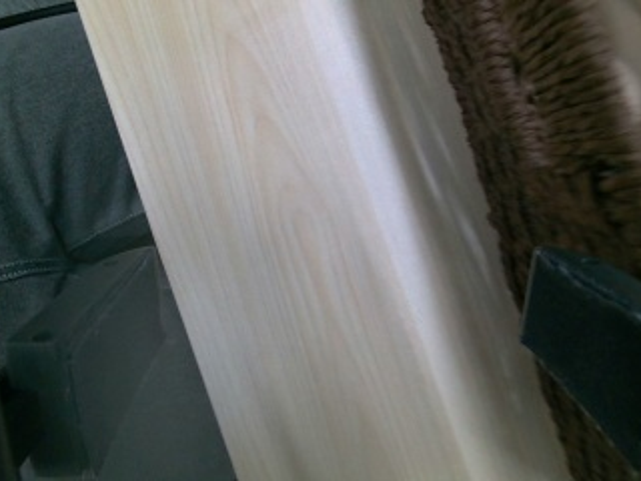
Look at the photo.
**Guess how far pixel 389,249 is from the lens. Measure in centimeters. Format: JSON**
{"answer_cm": 21}

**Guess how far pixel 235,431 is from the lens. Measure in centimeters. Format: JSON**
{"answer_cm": 22}

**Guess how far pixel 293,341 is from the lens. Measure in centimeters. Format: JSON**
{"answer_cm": 21}

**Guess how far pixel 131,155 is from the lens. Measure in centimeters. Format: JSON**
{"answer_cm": 22}

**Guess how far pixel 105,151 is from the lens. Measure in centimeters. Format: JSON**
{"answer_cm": 32}

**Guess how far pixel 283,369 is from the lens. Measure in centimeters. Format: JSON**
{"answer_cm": 22}

